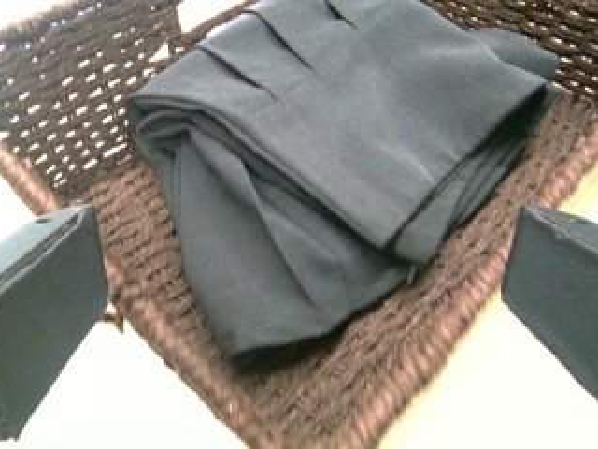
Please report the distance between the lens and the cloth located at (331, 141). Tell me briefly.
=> 25.4 cm.
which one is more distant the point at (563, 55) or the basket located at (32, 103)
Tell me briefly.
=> The point at (563, 55), by depth.
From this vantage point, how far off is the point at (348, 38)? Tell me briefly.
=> Its depth is about 29.5 cm.
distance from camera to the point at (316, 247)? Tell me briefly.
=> I'd estimate 21.8 cm.
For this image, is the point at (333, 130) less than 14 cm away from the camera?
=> No
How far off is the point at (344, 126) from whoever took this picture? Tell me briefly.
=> The camera is 26.3 cm from the point at (344, 126).
